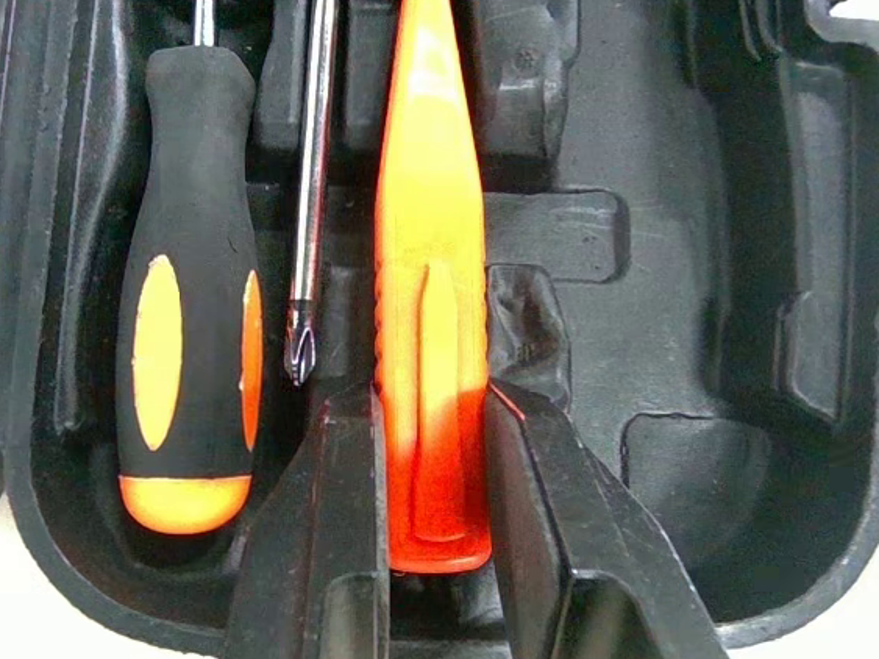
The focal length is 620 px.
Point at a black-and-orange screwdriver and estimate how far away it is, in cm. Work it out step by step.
Pixel: (186, 306)
Endpoints: (189, 46), (189, 534)
Size in pixels = 534 - 46 = 488 px
Actual size ≈ 7.9 cm
Distance = focal length · actual size / size in pixels = 620 · 7.9 / 488 = 10.0 cm
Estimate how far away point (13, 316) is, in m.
0.093
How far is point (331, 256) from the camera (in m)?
0.109
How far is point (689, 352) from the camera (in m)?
0.115
